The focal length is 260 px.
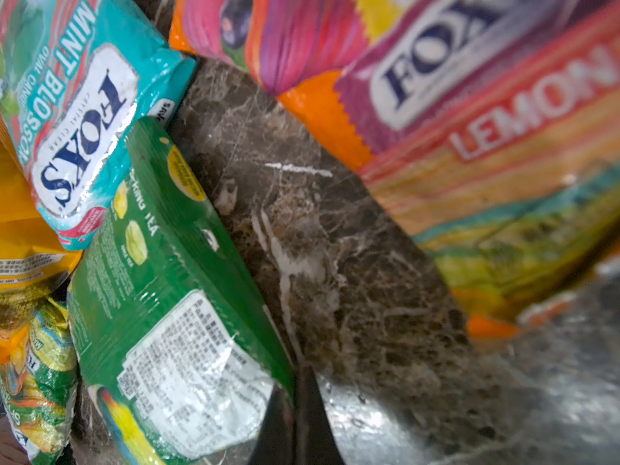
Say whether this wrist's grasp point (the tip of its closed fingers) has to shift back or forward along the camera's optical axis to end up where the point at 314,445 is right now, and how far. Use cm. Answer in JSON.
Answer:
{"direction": "back", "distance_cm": 3.4}

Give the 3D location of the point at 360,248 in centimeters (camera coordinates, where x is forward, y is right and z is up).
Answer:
(9.1, 1.7, -0.5)

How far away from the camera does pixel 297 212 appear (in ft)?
0.33

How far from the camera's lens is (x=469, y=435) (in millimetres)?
81

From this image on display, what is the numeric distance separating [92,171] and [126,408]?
108 mm

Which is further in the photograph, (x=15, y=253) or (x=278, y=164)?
(x=15, y=253)

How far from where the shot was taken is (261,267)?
11.2cm

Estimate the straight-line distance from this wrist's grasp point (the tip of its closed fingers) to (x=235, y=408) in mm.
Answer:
22

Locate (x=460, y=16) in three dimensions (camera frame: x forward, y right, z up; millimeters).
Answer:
(39, 22, 30)

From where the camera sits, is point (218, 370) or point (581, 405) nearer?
point (581, 405)

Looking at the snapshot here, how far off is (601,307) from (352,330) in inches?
2.51

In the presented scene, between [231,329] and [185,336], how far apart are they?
2.1 centimetres

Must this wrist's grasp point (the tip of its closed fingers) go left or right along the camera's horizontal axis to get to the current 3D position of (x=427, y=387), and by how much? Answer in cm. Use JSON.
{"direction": "right", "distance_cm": 4.4}

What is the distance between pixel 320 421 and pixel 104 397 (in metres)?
0.12

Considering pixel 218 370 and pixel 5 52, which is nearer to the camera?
pixel 218 370

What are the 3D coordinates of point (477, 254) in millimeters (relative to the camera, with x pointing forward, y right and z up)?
(51, 31, -4)

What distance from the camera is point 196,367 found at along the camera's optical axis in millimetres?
93

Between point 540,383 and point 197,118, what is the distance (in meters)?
0.15

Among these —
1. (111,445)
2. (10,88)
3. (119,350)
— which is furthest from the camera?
(111,445)

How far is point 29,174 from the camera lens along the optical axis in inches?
5.42

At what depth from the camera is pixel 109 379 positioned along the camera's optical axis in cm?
11.6

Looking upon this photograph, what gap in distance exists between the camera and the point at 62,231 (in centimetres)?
14.4

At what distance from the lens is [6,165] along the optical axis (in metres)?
0.15

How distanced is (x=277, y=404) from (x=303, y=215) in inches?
2.30

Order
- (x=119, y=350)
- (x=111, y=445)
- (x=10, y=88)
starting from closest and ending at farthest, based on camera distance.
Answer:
(x=119, y=350)
(x=10, y=88)
(x=111, y=445)

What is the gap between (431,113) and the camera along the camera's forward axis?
0.04 metres

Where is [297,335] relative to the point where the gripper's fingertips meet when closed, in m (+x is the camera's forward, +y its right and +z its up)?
(0.012, 0.001, 0.010)
